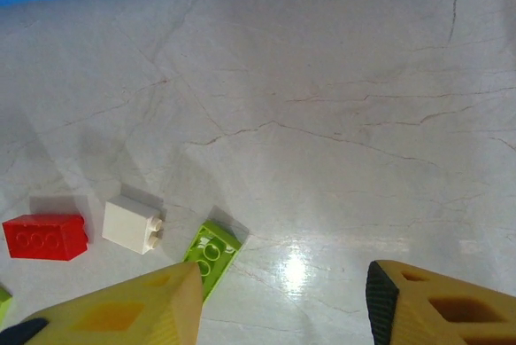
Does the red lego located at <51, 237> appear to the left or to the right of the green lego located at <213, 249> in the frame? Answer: left
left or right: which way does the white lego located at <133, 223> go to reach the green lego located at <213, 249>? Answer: right
